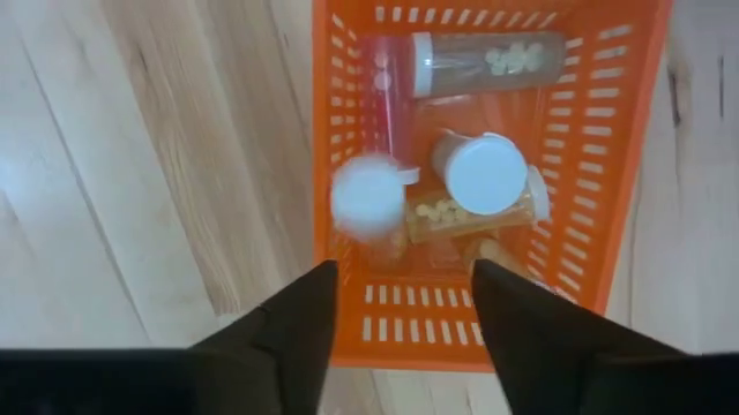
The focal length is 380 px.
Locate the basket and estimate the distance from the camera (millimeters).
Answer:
(601, 173), 147 millimeters

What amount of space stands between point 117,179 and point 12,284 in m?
0.095

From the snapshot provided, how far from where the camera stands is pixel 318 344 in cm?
8.1

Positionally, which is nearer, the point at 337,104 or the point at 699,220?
the point at 337,104

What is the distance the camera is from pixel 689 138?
0.187 m

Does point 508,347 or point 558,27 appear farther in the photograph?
point 558,27

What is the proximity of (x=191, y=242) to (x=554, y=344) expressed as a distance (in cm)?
19.2

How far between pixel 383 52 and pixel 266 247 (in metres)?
0.117

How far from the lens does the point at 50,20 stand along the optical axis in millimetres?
179

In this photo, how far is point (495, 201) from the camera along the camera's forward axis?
0.425 feet

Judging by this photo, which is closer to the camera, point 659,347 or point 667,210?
point 659,347

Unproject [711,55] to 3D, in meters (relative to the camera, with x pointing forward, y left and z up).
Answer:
(0.177, -0.163, 0.073)

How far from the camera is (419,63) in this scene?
0.512 ft

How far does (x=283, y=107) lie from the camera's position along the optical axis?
187 mm

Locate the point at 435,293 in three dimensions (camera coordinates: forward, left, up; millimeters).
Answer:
(189, -33, -43)

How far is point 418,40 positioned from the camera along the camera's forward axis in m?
0.154

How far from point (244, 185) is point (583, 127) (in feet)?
0.533

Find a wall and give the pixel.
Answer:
(490, 16)

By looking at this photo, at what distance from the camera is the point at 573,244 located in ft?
0.535
